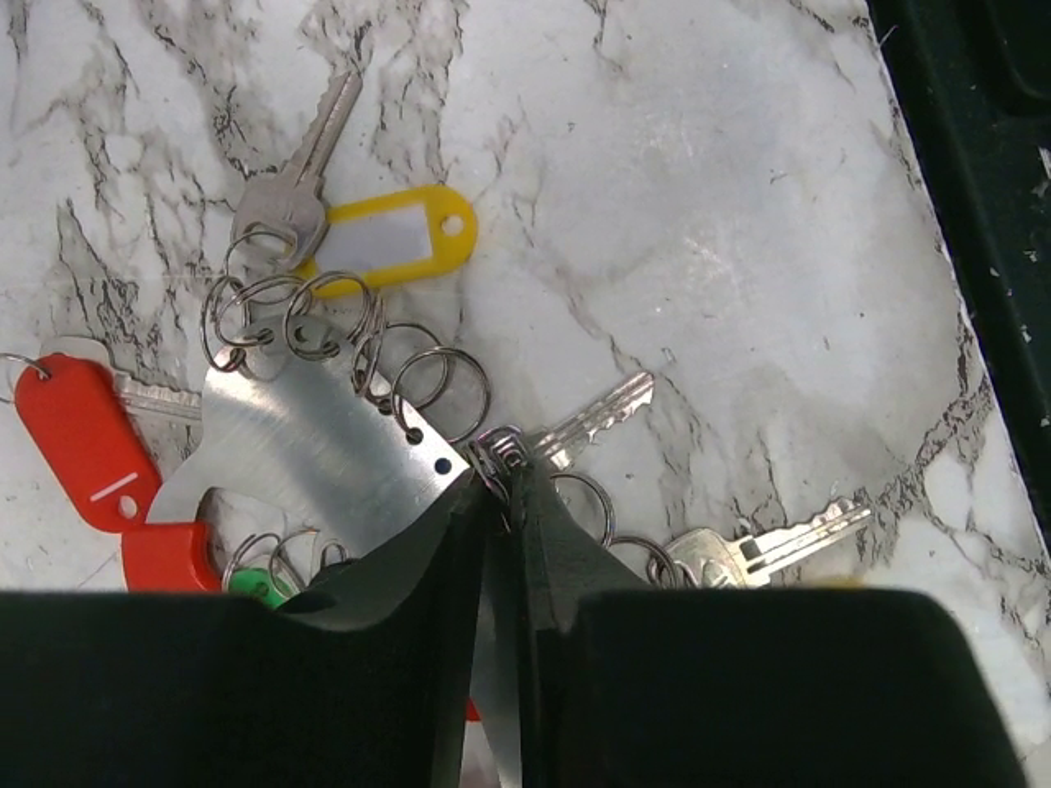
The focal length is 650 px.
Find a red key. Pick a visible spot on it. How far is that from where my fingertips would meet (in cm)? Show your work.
Where the fingertips would meet: pixel (500, 482), depth ≈ 14.9 cm
Red key: pixel (71, 411), depth ≈ 16.1 cm
Ahead = object depth - fingertip depth = 16.1 - 14.9 = 1.2 cm
Right of the fingertips ≈ -10.9 cm
Down from the fingertips ≈ -1.6 cm
Straight-line distance = sqrt(ahead^2 + right^2 + down^2) = sqrt(1.2^2 + (-10.9)^2 + (-1.6)^2) = 11.1 cm
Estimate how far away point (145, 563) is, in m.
0.162
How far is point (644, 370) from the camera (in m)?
0.155
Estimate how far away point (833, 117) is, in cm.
15.2
